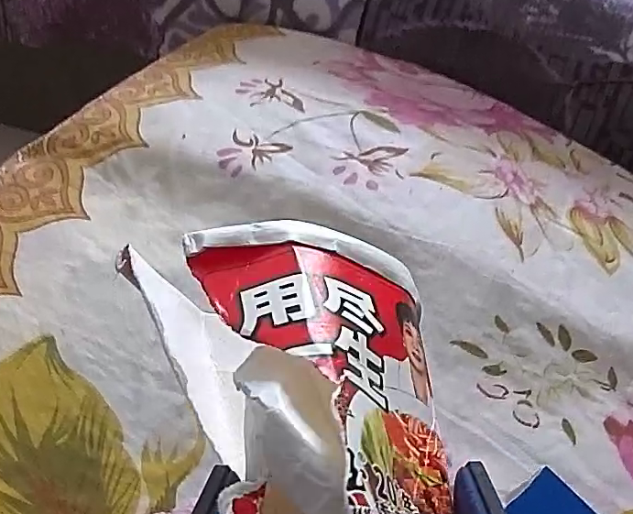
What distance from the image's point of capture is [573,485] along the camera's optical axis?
0.729 feet

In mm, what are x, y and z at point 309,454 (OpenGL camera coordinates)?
(-1, -32, -89)

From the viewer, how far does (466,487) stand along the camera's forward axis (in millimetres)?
101

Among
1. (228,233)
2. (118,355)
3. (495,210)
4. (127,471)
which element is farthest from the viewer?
(495,210)

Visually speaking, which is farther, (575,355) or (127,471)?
(575,355)

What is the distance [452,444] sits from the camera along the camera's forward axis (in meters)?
0.233

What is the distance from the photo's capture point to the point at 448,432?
0.236 metres

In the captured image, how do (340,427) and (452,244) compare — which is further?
(452,244)

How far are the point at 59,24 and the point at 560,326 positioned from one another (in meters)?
0.576

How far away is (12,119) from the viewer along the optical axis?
745 millimetres

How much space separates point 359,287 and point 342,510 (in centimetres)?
5.0

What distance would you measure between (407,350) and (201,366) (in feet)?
0.148

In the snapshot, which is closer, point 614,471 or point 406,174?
point 614,471

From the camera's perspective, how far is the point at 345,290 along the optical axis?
0.119 metres

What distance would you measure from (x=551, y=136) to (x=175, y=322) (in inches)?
14.27

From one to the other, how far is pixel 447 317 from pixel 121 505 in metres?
0.174

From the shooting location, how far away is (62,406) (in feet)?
0.751

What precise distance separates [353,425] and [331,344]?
0.057ft

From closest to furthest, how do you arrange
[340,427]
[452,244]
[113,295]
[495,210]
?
[340,427], [113,295], [452,244], [495,210]

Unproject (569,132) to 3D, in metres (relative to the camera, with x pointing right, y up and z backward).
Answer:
(0.200, 0.106, -0.417)

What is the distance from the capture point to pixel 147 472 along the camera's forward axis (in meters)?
0.214

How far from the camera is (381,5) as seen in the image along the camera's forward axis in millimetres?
430

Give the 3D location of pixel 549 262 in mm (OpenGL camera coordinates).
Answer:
(129, 0, -296)
